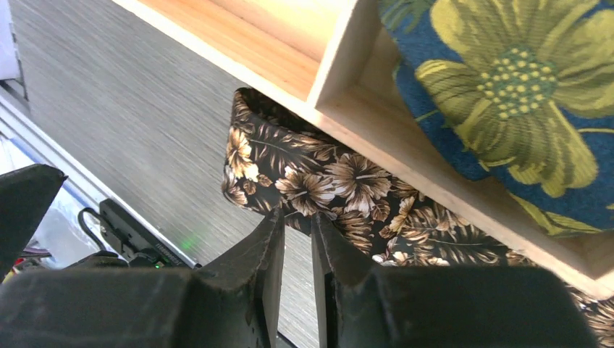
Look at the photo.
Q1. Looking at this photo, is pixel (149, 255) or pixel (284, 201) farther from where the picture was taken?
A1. pixel (149, 255)

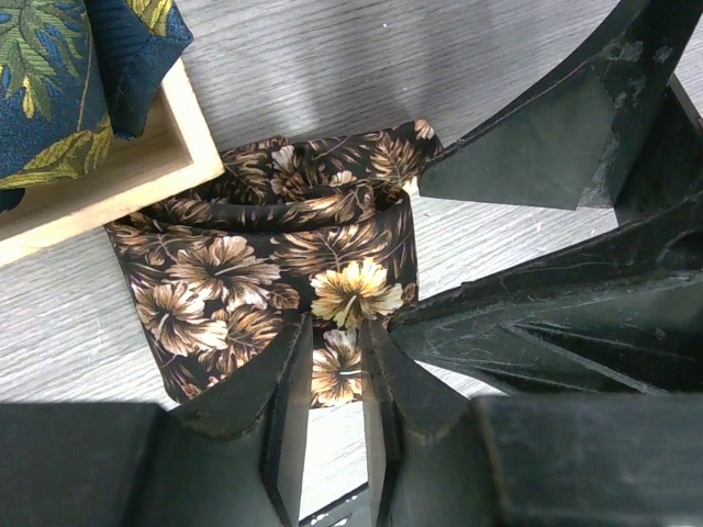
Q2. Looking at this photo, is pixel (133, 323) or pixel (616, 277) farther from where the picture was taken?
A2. pixel (133, 323)

